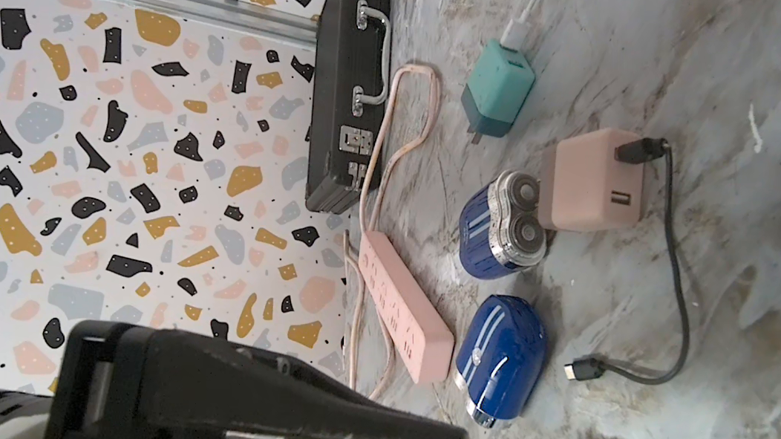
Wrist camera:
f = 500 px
Question: To grasp the teal charger at <502, 79>, what opening width is needed?
Answer: 4.2 centimeters.

